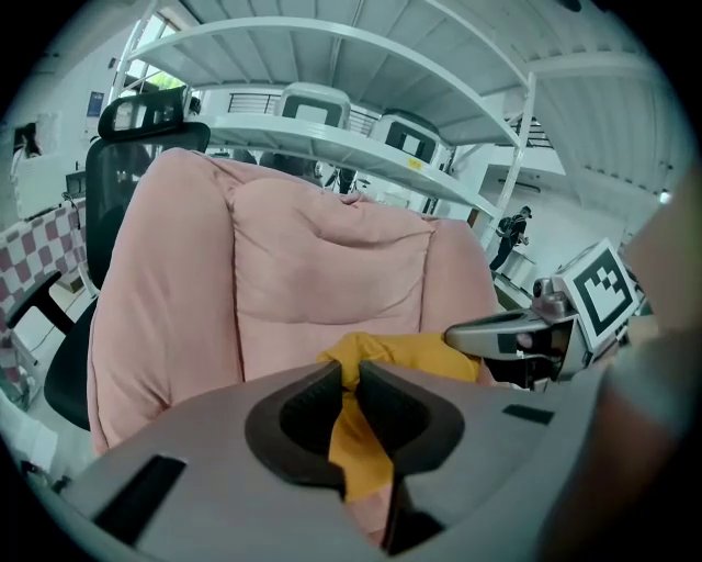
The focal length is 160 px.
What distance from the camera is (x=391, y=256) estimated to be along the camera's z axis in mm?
268

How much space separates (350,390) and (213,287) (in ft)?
0.592

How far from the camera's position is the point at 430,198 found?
114.7 cm

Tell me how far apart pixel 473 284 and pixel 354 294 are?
254 mm

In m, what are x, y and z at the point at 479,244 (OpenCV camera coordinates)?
(0.310, -0.090, 0.332)

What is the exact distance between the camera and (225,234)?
175 millimetres

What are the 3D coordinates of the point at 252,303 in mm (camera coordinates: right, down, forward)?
(-132, 30, 206)

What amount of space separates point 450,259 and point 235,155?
1538 millimetres

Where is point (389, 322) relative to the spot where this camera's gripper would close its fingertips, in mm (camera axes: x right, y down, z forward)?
(70, 25, 203)

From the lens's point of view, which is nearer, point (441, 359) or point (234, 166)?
point (441, 359)

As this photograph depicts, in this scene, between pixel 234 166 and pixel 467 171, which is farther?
pixel 467 171

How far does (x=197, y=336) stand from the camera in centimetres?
13.4

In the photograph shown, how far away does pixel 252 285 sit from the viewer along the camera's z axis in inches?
7.95

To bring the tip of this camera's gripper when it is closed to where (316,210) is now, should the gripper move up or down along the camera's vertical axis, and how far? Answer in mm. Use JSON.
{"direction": "up", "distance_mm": 151}

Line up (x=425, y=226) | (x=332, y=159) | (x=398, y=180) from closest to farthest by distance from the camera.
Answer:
(x=425, y=226), (x=332, y=159), (x=398, y=180)

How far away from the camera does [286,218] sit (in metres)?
0.197

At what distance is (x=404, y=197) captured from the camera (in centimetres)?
288.7

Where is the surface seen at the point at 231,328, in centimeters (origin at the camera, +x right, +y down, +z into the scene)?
(-15.4, 6.2, 18.7)

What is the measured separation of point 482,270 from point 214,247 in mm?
470

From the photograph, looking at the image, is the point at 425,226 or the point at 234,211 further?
the point at 425,226

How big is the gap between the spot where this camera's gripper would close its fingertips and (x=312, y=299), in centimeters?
14.4

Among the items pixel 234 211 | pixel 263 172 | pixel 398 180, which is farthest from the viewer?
pixel 398 180

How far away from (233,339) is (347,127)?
823 millimetres

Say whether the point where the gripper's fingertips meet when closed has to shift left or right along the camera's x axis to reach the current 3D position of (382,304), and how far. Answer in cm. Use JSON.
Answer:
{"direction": "right", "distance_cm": 5.0}

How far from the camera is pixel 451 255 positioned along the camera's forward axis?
0.322m

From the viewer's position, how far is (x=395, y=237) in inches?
10.47

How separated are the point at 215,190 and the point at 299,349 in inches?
10.08
